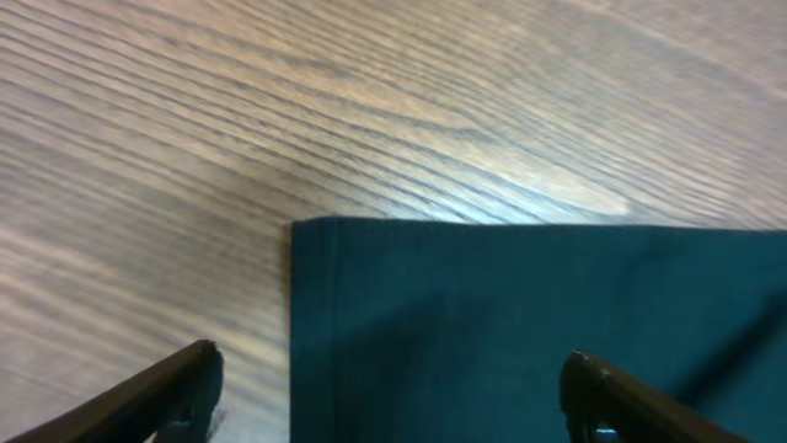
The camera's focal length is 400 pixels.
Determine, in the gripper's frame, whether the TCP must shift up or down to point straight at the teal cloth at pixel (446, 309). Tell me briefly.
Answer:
Move the gripper down.
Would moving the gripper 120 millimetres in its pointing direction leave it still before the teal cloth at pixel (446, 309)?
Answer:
nope
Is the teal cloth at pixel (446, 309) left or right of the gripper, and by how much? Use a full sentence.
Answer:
Compared with the fingertips, the teal cloth at pixel (446, 309) sits off to the side by 2.3 centimetres to the right.
